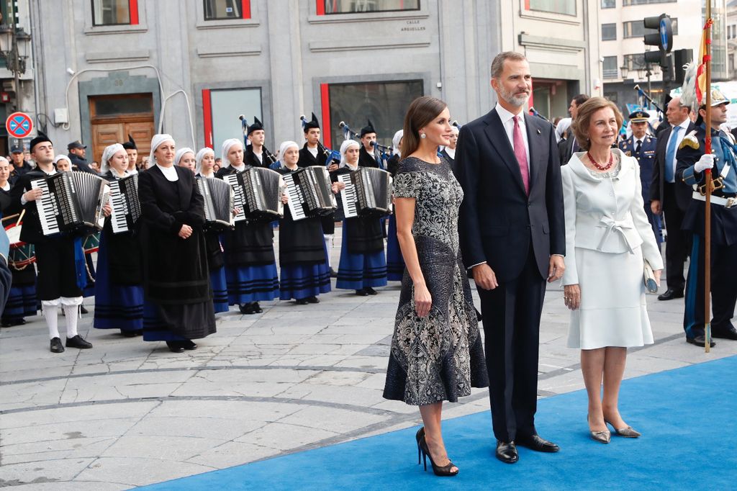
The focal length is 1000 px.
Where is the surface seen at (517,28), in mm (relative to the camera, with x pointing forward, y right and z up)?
(24641, 3671, 5360)

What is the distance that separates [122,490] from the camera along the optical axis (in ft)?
16.7

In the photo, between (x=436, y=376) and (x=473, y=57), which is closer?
(x=436, y=376)

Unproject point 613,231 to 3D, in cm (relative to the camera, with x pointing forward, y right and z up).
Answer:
(557, 137, 8)

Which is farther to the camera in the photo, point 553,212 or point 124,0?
point 124,0

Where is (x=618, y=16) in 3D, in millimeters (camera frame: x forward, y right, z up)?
(67875, 17018, 15549)

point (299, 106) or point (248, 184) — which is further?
point (299, 106)

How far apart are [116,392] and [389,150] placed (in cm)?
1109

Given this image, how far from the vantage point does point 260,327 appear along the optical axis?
10109 mm

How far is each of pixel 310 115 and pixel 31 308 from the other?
45.6ft

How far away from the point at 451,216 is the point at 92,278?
757 centimetres

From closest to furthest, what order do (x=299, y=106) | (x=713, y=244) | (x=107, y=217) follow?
1. (x=713, y=244)
2. (x=107, y=217)
3. (x=299, y=106)

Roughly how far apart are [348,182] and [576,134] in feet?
20.6

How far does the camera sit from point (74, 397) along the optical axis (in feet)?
24.0

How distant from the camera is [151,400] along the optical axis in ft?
23.2

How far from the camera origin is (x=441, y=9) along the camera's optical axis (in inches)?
949

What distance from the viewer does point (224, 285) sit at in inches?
420

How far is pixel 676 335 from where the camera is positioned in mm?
8648

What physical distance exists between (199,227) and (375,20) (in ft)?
53.9

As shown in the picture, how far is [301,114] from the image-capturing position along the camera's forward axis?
24.0 m

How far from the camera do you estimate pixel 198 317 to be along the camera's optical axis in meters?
8.82

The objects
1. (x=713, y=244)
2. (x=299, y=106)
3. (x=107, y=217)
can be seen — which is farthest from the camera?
(x=299, y=106)

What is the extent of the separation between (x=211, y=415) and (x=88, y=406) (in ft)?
3.37
